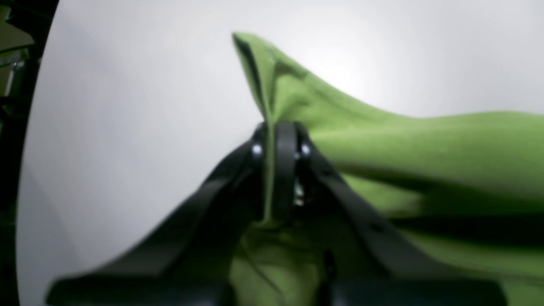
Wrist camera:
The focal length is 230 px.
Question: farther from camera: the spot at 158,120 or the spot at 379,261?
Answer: the spot at 158,120

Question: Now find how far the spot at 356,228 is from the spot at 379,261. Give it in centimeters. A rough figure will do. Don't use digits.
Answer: one centimetre

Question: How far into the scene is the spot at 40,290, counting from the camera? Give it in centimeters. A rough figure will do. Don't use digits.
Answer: twenty centimetres

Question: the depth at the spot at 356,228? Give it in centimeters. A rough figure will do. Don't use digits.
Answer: six centimetres

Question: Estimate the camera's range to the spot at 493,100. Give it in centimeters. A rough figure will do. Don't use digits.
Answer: fourteen centimetres

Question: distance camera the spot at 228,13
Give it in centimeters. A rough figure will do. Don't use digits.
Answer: nineteen centimetres

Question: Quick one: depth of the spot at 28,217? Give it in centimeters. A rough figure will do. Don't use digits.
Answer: twenty-one centimetres

